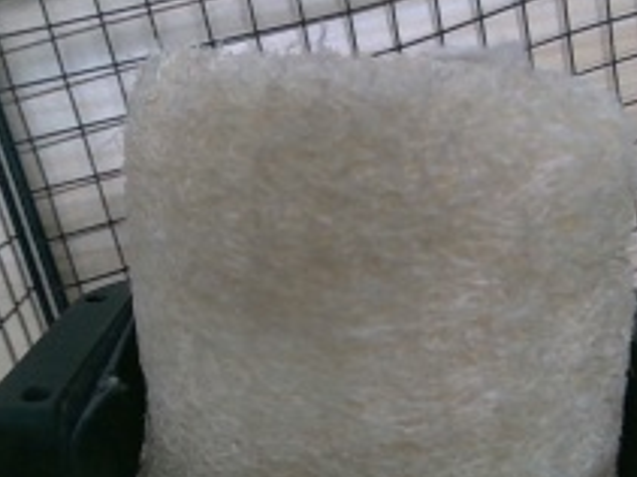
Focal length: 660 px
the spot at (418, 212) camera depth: 2.5 in
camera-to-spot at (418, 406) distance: 2.6 in
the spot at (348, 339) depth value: 2.6 in
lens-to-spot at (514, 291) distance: 2.6 in
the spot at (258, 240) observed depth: 2.5 in
